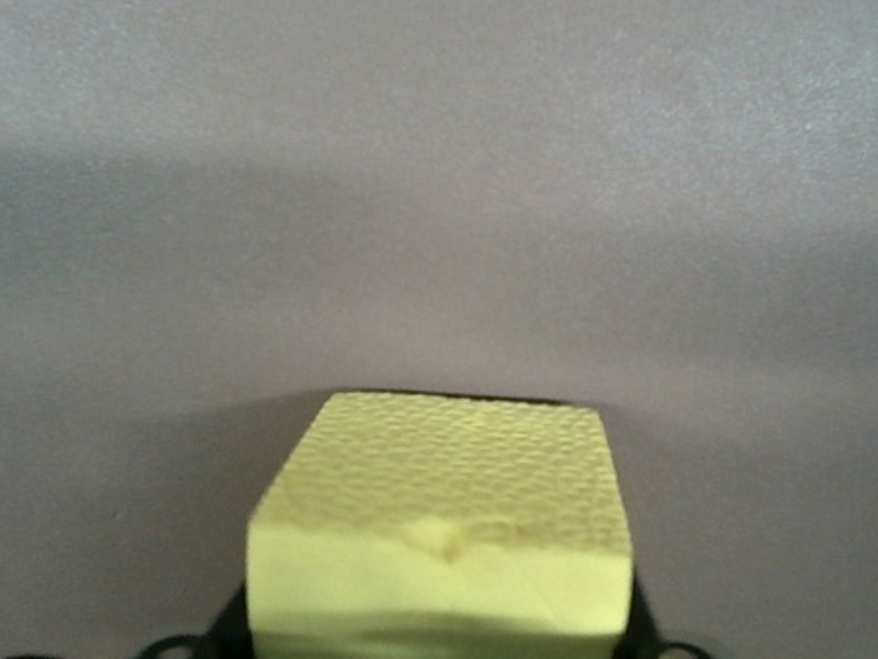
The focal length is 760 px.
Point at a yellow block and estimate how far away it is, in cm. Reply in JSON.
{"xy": [439, 549], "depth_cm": 11.7}
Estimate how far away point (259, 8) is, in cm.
15.2
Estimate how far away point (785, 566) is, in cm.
18.7
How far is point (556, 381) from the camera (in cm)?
17.3
